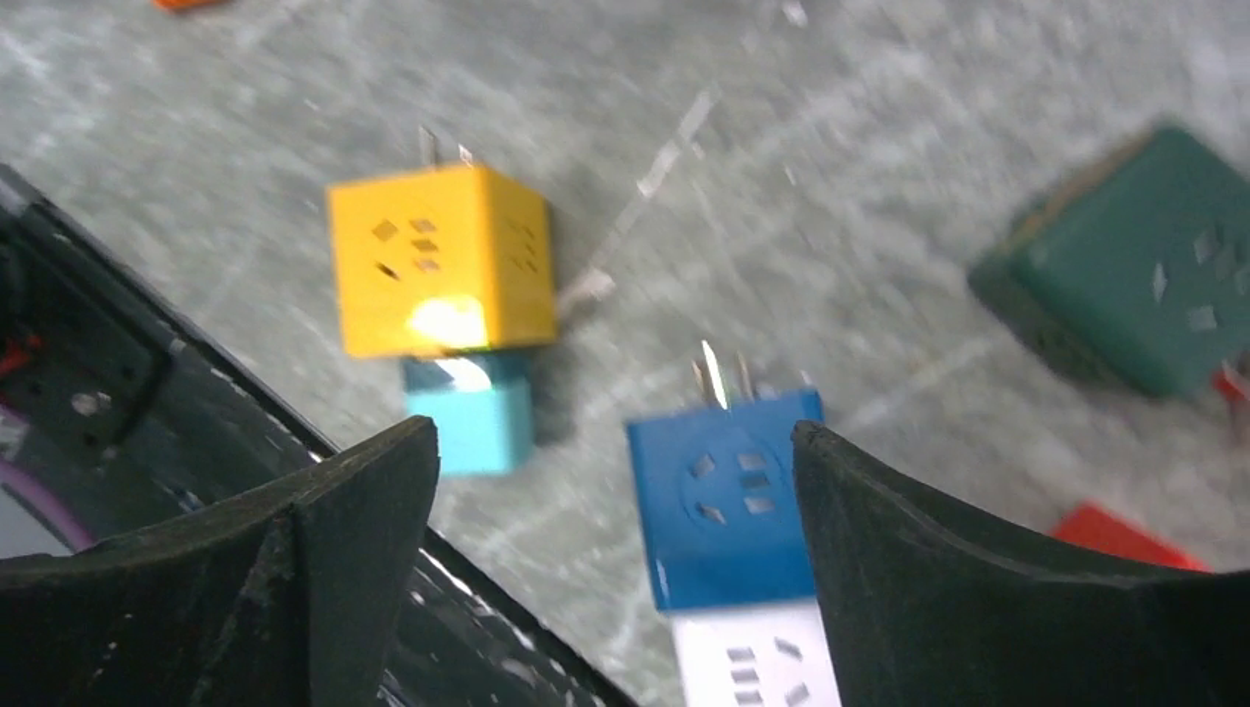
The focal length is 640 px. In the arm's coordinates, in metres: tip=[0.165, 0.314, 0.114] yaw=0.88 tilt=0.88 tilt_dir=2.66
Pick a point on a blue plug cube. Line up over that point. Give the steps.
Blue plug cube: at (466, 391)
Going straight down, the gripper lands at: (654, 410)
Error right in the image ≈ -0.071 m
Error up in the image ≈ 0.003 m
Image right, in the arm's axes = (cos(yaw), sin(yaw)) = (cos(0.88), sin(0.88)) = (0.637, 0.771)
Image up, in the arm's axes = (-sin(yaw), cos(yaw)) = (-0.771, 0.637)
Move = error right × image right + error up × image up = -0.071 × (0.637, 0.771) + 0.003 × (-0.771, 0.637) = (-0.048, -0.053) m
Target = tip + move = (0.165, 0.314) + (-0.048, -0.053) = (0.117, 0.261) m
Distance to move = √((-0.048)² + (-0.053)²) = 0.072 m
Lined up before the move (within 0.02 m)? 0.072 ≥ 0.02, so no
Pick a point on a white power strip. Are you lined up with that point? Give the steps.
White power strip: at (752, 648)
Going straight down, the gripper lands at: (654, 410)
Error right in the image ≈ 0.029 m
Error up in the image ≈ -0.072 m
Image right, in the arm's axes = (cos(yaw), sin(yaw)) = (cos(0.88), sin(0.88)) = (0.637, 0.771)
Image up, in the arm's axes = (-sin(yaw), cos(yaw)) = (-0.771, 0.637)
Move = error right × image right + error up × image up = 0.029 × (0.637, 0.771) + (-0.072) × (-0.771, 0.637) = (0.074, -0.024) m
Target = tip + move = (0.165, 0.314) + (0.074, -0.024) = (0.239, 0.290) m
Distance to move = √(0.074² + (-0.024)²) = 0.078 m
Lined up (within 0.02 m)? 0.078 ≥ 0.02, so no
